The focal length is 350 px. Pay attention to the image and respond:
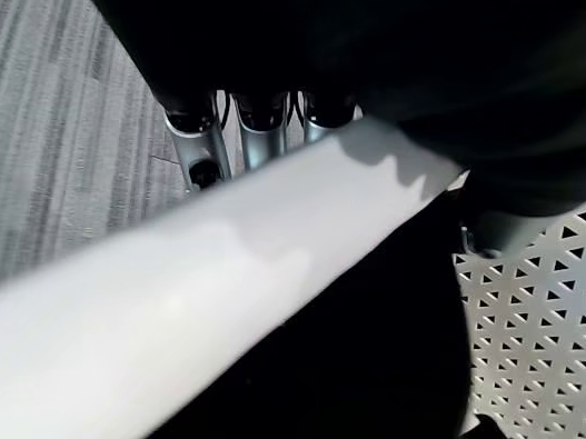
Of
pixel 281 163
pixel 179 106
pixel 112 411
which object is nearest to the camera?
pixel 112 411

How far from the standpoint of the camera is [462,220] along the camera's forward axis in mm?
102

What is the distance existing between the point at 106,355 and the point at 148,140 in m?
0.737

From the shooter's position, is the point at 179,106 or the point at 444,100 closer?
the point at 444,100

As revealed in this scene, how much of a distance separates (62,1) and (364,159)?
857 millimetres

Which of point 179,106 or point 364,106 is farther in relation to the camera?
point 179,106

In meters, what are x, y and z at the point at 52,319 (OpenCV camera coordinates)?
(-0.031, 0.013, 0.046)

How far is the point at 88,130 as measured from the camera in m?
0.654

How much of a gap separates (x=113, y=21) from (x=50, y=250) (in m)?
0.626

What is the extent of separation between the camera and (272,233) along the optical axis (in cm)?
6.2

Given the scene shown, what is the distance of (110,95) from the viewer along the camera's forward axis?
2.269 feet

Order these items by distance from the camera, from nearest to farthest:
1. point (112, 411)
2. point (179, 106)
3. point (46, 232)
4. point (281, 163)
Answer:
point (112, 411)
point (281, 163)
point (179, 106)
point (46, 232)

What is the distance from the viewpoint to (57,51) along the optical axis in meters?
0.655

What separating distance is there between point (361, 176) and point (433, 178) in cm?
2.0

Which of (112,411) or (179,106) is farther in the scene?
(179,106)

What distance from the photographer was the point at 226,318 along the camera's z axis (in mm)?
55

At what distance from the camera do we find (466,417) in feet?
0.235

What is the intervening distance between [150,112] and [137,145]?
0.079m

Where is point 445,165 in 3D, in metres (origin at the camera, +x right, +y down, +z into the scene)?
(0.036, -0.013, 0.080)

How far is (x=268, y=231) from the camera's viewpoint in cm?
6.1

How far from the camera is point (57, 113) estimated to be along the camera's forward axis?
631mm

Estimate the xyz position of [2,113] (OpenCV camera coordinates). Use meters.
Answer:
(-0.473, -0.172, 0.587)
